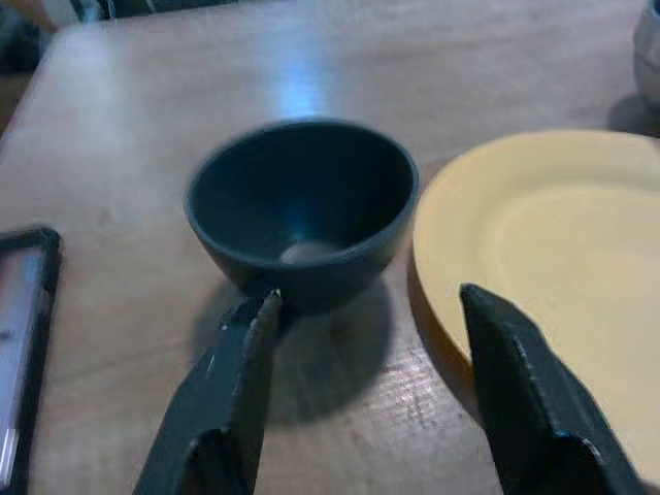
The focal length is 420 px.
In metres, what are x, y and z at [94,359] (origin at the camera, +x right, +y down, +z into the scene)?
(-0.114, 0.054, 0.198)

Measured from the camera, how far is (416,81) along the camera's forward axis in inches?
14.11

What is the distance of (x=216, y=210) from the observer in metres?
0.189

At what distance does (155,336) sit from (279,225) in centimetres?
8.3

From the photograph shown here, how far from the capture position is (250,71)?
396 millimetres

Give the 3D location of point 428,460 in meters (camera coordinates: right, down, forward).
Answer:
(0.037, 0.083, 0.160)

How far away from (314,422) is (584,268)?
153 mm

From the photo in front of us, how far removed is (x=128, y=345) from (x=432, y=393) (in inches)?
5.67

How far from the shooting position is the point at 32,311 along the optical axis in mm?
206

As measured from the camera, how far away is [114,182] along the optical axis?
0.967 feet

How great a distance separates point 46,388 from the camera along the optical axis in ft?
0.621

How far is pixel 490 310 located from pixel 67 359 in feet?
0.653

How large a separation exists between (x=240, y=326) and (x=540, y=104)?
324mm

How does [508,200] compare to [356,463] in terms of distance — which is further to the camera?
[508,200]

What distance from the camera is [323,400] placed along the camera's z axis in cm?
17.8

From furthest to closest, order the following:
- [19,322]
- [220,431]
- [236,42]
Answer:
[236,42] > [19,322] > [220,431]

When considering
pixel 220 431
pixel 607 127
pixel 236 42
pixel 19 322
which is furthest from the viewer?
pixel 236 42

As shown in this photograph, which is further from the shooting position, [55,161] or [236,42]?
[236,42]

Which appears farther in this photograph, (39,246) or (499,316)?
(39,246)

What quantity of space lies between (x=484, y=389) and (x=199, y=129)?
0.307 metres

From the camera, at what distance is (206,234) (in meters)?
0.160

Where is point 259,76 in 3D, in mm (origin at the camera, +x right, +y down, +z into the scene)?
(-68, -156, 386)

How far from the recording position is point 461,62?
381 mm
